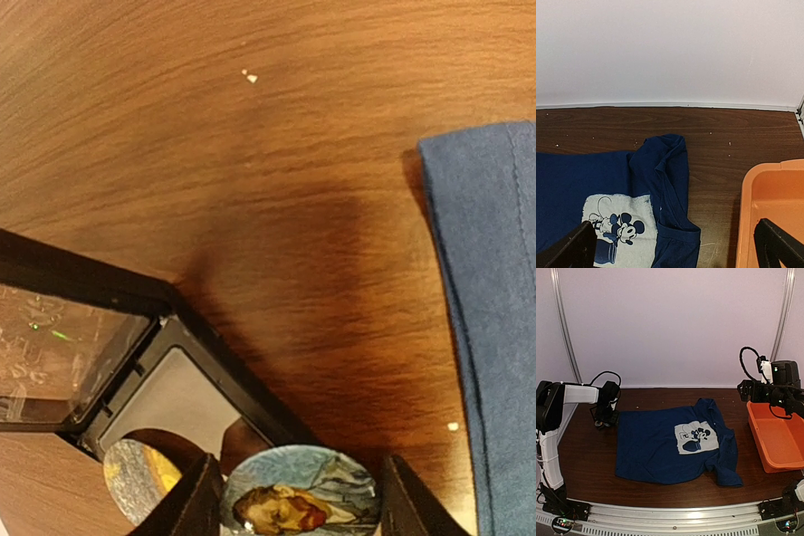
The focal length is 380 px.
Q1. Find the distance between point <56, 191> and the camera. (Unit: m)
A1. 0.126 m

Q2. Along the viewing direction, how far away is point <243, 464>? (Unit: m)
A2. 0.084 m

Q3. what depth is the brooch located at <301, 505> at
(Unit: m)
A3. 0.081 m

